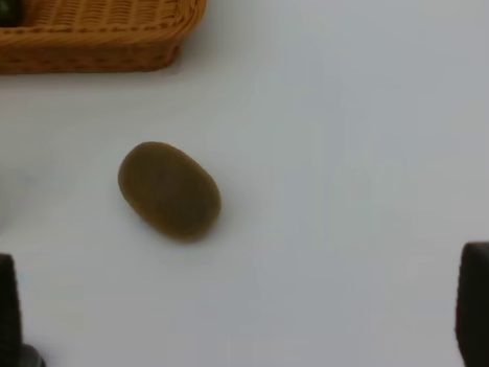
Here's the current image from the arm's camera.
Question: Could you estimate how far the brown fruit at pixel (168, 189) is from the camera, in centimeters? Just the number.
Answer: 42.5

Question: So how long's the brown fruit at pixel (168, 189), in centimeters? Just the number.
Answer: 8.1

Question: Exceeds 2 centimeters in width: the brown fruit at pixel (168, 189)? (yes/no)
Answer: yes

